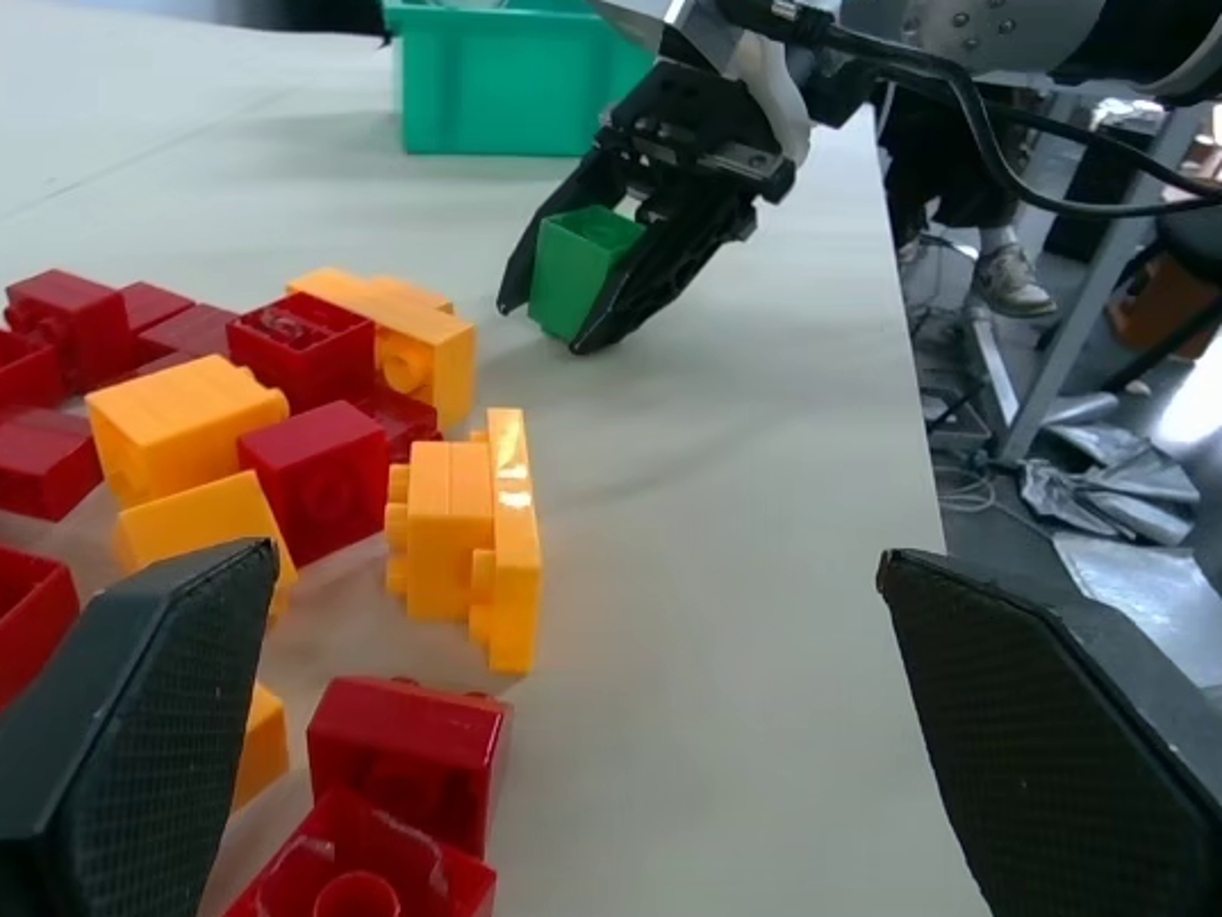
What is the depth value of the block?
314 mm
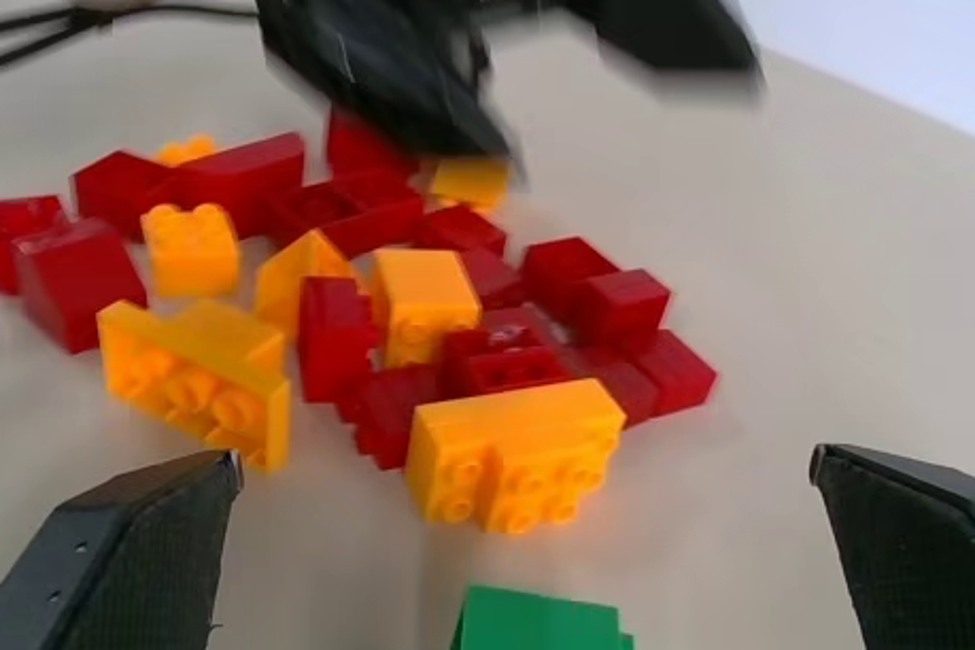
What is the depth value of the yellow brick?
232 mm
